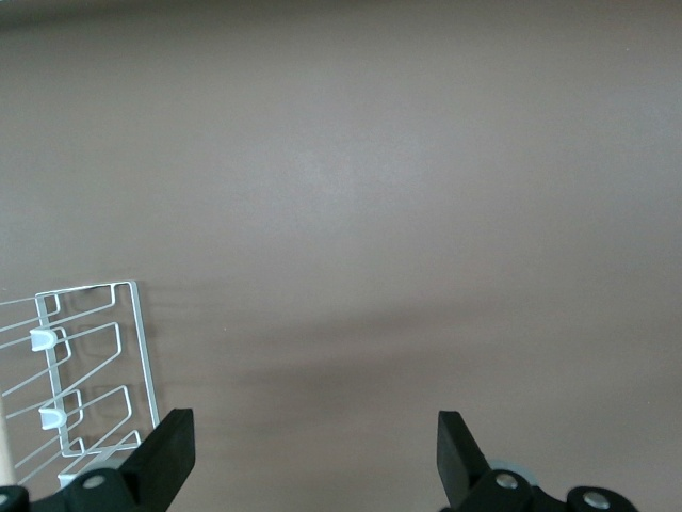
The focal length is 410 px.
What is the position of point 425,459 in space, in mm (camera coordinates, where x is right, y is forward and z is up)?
(111, 563, -272)

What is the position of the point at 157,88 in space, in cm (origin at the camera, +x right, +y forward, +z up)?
(-24.4, 53.4, 22.5)

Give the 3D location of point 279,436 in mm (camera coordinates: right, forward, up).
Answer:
(-89, 563, -241)

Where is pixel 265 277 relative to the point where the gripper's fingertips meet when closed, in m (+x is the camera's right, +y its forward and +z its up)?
(-0.094, 0.385, 0.039)

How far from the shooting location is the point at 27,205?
1.792 feet

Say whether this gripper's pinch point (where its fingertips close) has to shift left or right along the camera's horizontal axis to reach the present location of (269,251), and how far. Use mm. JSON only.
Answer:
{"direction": "left", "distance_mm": 89}

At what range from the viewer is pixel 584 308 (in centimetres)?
54.7

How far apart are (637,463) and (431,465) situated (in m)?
0.282

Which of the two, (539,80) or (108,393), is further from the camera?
(108,393)

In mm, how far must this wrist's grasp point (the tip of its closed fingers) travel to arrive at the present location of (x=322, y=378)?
405

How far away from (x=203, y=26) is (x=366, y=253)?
361 mm

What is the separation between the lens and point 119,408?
0.563 metres

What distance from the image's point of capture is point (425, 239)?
1.783ft

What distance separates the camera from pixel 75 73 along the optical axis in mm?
534

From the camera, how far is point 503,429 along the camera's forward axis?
0.559 meters

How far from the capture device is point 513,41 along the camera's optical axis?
525mm

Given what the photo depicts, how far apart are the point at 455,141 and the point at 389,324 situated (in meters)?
0.255

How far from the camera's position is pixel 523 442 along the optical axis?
0.560 m

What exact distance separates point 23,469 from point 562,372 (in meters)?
0.750

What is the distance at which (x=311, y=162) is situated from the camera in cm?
53.8

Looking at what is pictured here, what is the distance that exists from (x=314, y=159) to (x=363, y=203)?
85 millimetres

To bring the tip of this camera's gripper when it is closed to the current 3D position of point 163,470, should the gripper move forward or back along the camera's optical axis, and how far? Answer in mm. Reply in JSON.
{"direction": "back", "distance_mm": 38}

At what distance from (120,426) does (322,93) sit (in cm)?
52.6

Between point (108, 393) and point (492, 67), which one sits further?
point (108, 393)
